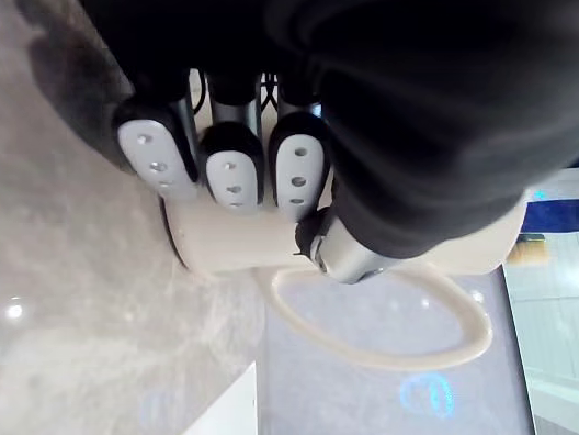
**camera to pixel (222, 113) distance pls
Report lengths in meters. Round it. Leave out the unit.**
0.11

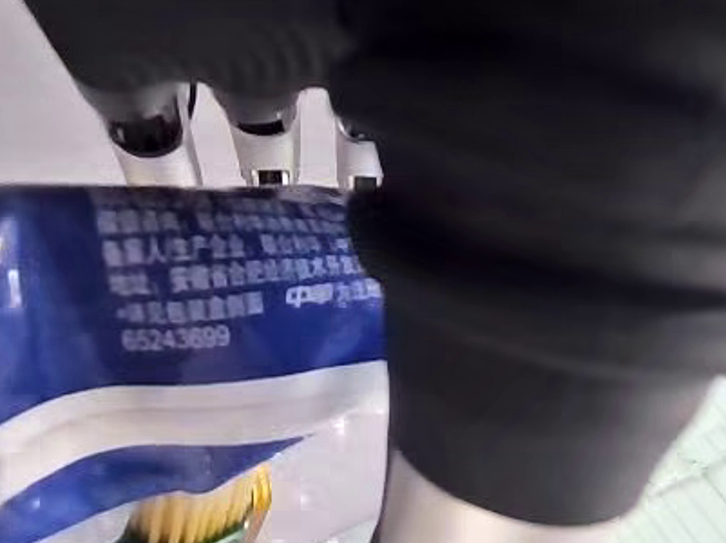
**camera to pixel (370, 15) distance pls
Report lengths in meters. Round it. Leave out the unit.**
0.06

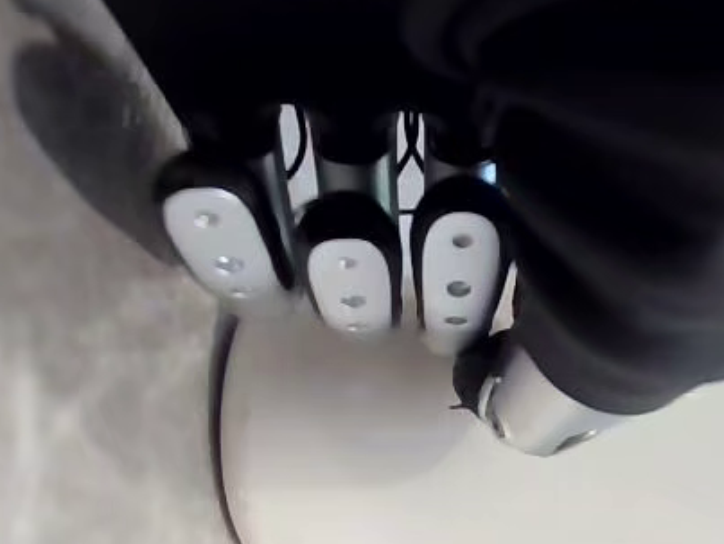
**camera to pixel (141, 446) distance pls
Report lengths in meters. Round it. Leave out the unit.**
0.11

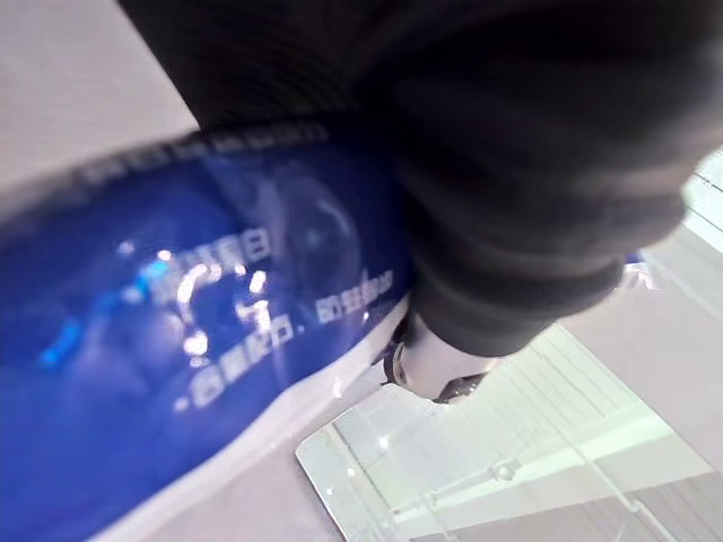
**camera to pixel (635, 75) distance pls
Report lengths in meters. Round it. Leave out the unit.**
0.05

